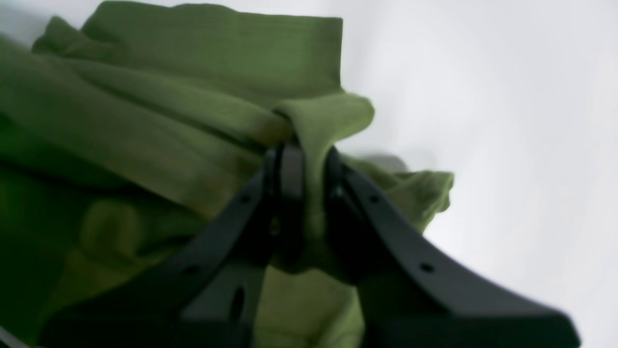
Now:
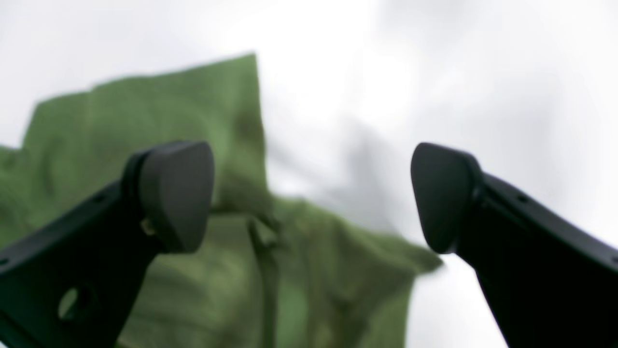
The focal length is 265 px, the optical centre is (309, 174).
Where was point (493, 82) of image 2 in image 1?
[482, 0]
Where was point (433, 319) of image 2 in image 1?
[427, 158]
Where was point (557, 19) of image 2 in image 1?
out of view
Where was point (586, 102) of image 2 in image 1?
[532, 25]
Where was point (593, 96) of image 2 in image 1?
[535, 21]
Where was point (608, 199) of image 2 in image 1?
[536, 87]
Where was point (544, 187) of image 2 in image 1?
[503, 75]
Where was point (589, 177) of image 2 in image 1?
[527, 72]
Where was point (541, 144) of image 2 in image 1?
[504, 46]
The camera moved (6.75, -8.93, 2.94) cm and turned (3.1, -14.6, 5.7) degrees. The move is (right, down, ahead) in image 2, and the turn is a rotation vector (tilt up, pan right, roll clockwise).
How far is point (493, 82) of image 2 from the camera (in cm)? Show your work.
Same point in image 1: (482, 0)
Lens distortion: small
Corrected for the turn = (482, 0) rotated by (-3.1, 14.6, -5.7) degrees = (566, -39)
Shift in y = -39 − 82 = -121 px
Pixels from centre = -39 − 174 = -213 px
Depth = (focal length × move down − pixels from centre × move ahead) / shift = (265 × (-8.93) − (-213) × 2.94) / (-121) = (-2366.45 − (-626.22)) / (-121) = -1740.23 / (-121) = 14.4 cm
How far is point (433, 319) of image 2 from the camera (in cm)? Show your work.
Same point in image 1: (427, 158)
Lens distortion: small
Corrected for the turn = (427, 158) rotated by (-3.1, 14.6, -5.7) degrees = (518, 154)
Shift in y = 154 − 319 = -165 px
Pixels from centre = 154 − 174 = -20 px
Depth = (focal length × move down − pixels from centre × move ahead) / shift = (265 × (-8.93) − (-20) × 2.94) / (-165) = (-2366.45 − (-58.8)) / (-165) = -2307.65 / (-165) = 14.0 cm
